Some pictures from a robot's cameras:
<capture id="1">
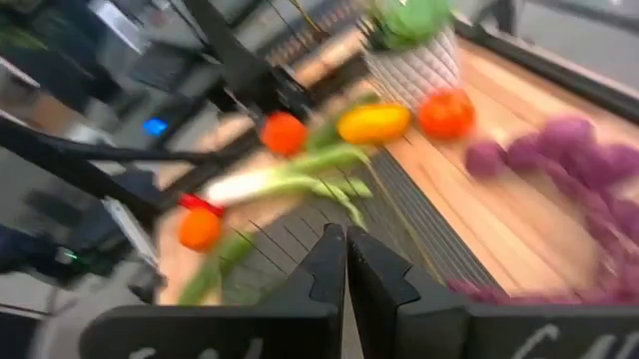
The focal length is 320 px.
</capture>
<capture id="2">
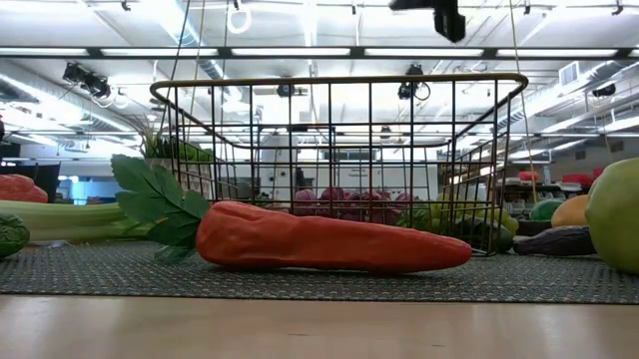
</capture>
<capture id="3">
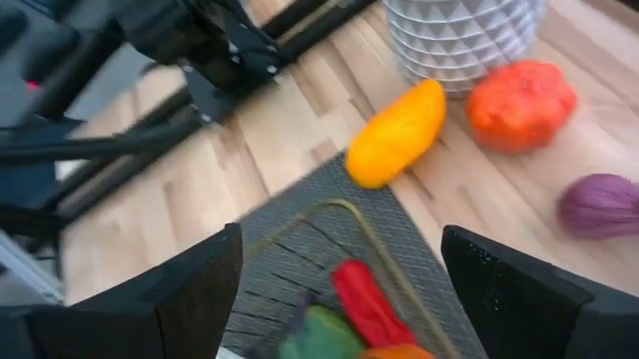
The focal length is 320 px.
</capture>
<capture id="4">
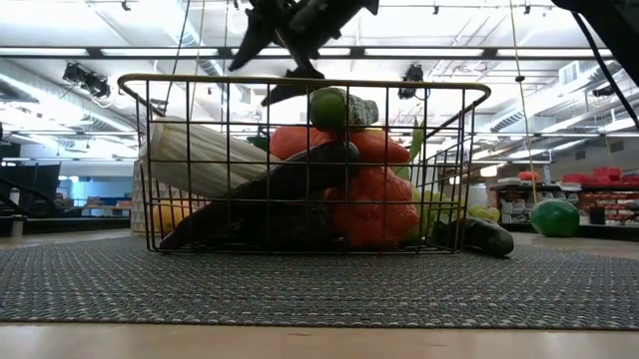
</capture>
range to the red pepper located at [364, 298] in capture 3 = 0.257 meters
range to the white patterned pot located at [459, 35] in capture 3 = 0.238 meters
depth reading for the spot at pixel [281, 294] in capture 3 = 0.328 meters
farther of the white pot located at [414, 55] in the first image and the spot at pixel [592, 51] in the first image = the spot at pixel [592, 51] in the first image
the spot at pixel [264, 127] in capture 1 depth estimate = 0.651 meters
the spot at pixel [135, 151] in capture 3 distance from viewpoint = 0.436 meters
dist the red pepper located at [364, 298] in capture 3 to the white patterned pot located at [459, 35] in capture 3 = 0.212 meters
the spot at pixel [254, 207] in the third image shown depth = 0.377 meters
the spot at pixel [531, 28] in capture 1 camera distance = 1.449 meters
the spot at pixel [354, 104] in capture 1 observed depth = 0.599 meters
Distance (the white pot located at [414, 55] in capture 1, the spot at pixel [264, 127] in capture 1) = 0.324 meters
